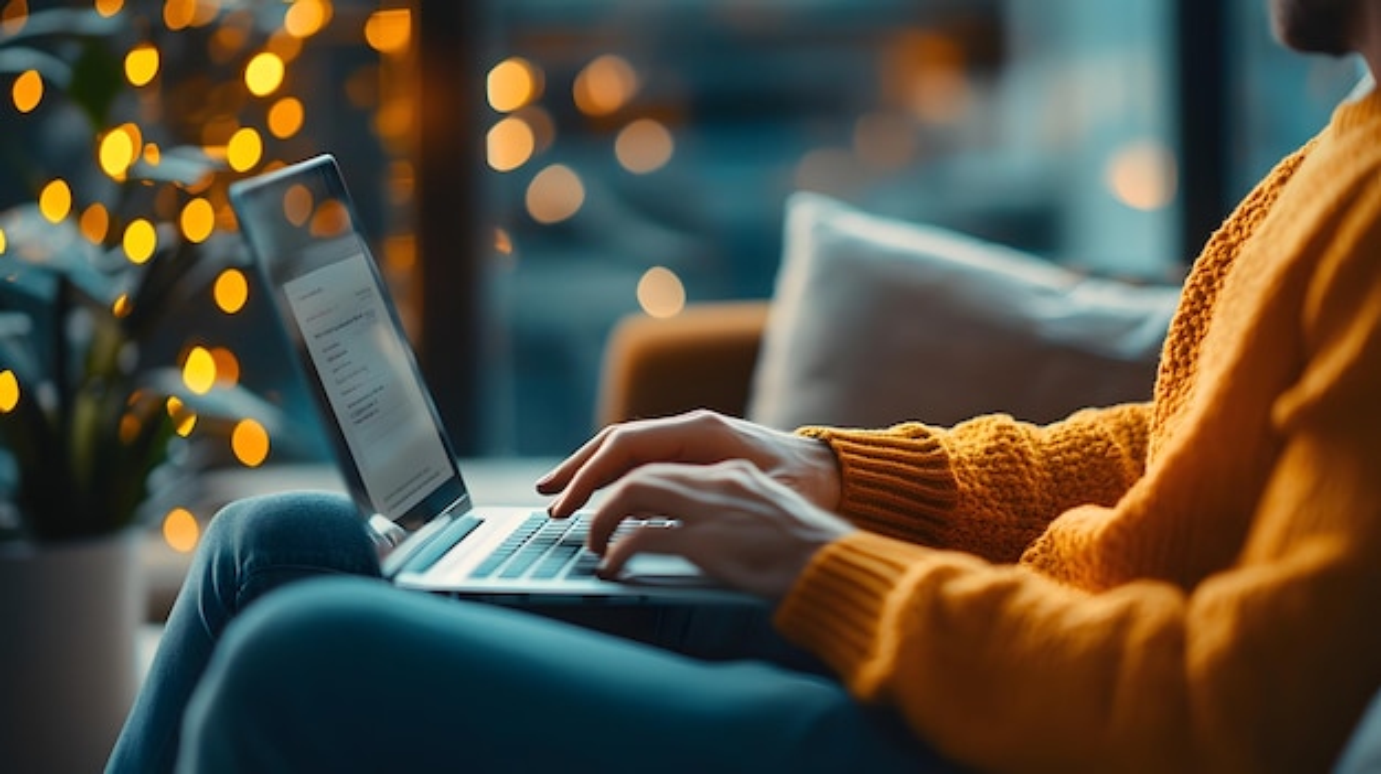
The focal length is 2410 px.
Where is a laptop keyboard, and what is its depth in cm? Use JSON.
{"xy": [550, 550], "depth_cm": 158.6}
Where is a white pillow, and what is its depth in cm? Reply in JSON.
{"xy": [943, 329], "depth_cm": 222.5}
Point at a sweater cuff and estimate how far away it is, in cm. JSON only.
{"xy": [850, 605], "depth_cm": 136.1}
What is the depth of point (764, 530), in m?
1.409
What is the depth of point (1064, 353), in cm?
219.6
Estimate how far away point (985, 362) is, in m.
2.207
